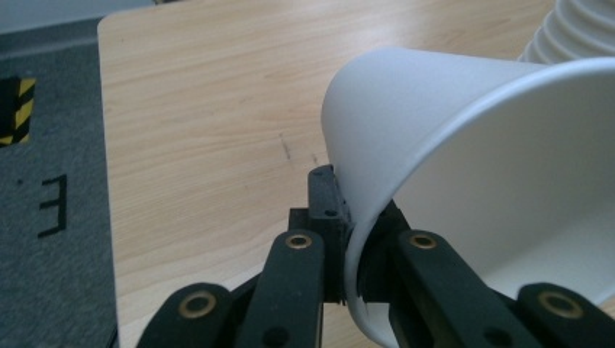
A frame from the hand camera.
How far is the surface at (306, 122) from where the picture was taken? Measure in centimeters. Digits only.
30.0
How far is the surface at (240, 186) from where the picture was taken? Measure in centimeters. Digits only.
26.1
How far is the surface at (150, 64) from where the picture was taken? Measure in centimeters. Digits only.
34.3
